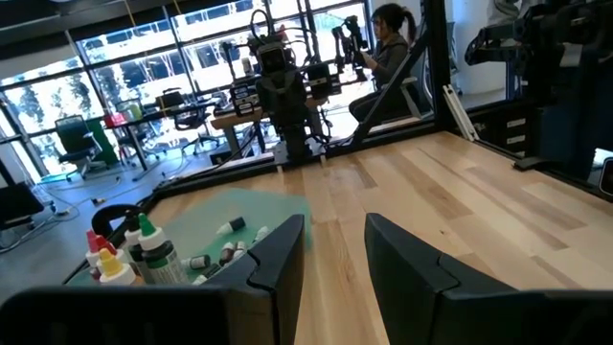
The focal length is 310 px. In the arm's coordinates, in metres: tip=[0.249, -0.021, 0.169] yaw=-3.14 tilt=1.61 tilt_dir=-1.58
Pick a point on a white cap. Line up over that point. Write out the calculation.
White cap: at (151, 241)
Going straight down, the gripper lands: below the picture
Gap right in the picture ≈ -0.210 m
Gap up in the picture ≈ 0.209 m
Picture right, in the arm's axes = (cos(yaw), sin(yaw)) = (cos(-3.14), sin(-3.14)) = (-1.000, -0.002)
Picture up, in the arm's axes = (-sin(yaw), cos(yaw)) = (0.002, -1.000)
Move = gap right · picture right + gap up · picture up = -0.210 · (-1.000, -0.002) + 0.209 · (0.002, -1.000) = (0.210, -0.209) m
Target = tip + move = (0.249, -0.021) + (0.210, -0.209) = (0.459, -0.230) m
Length of the move = √(0.210² + (-0.209)²) = 0.296 m
Already lined up (within 0.02 m)? 0.296 ≥ 0.02, so no
